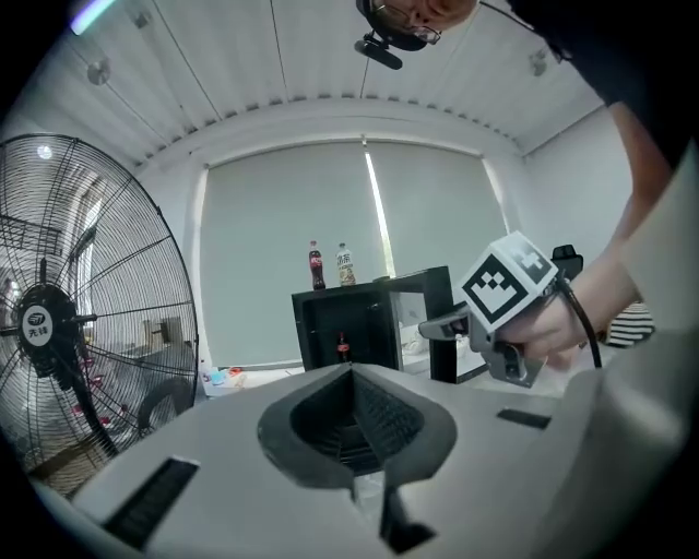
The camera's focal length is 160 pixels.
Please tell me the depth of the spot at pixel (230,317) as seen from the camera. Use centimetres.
131.7 cm.

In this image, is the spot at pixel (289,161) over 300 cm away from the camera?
No.

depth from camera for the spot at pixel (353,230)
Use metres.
1.437 m.

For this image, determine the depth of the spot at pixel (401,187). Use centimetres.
149.3 cm.

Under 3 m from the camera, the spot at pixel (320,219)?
Yes.

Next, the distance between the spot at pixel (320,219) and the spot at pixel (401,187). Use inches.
35.1 in.

